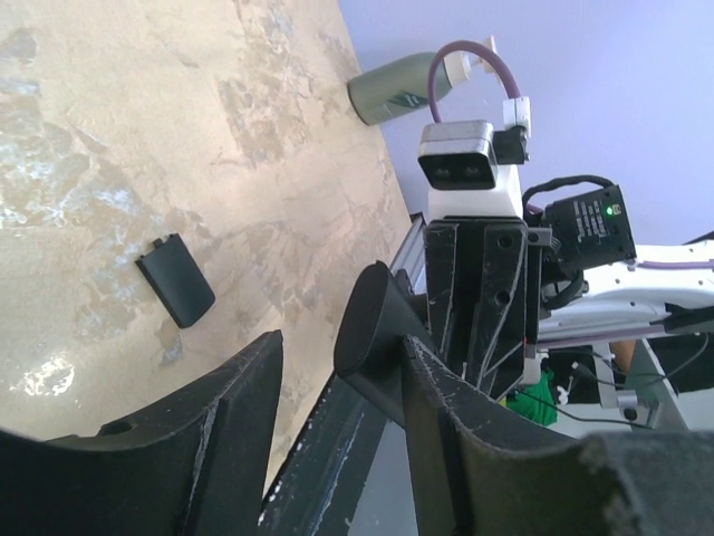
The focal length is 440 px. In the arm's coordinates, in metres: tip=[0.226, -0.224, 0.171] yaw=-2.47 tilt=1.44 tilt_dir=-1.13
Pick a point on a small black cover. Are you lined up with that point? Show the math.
Small black cover: at (170, 268)
Where the gripper would land, going straight down: (340, 343)
Error right in the image ≈ 0.037 m (measured in the arm's xy plane; from this camera angle, the point appears left of the landing spot)
Error up in the image ≈ 0.085 m
Image right, in the arm's axes = (cos(yaw), sin(yaw)) = (cos(-2.47), sin(-2.47)) = (-0.783, -0.622)
Image up, in the arm's axes = (-sin(yaw), cos(yaw)) = (0.622, -0.783)
Move = error right * image right + error up * image up = 0.037 * (-0.783, -0.622) + 0.085 * (0.622, -0.783) = (0.024, -0.090) m
Target = tip + move = (0.226, -0.224) + (0.024, -0.090) = (0.250, -0.314) m
Distance to move = sqrt(0.024^2 + (-0.090)^2) = 0.093 m
Lined up (within 0.02 m)? 0.093 >= 0.02, so no
